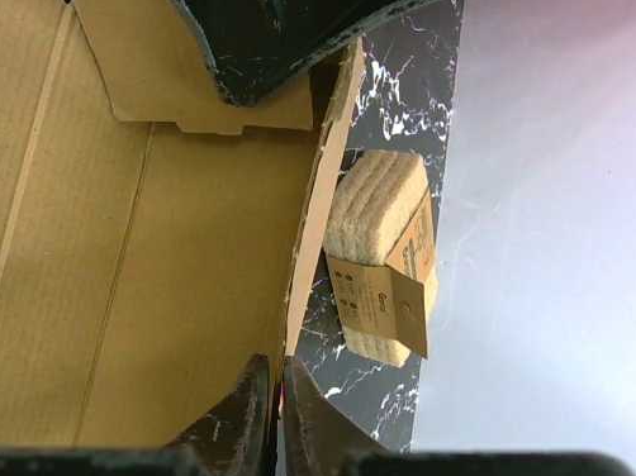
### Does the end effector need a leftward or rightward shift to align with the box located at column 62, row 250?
Left.

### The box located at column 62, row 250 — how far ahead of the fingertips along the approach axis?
Approx. 5 centimeters.

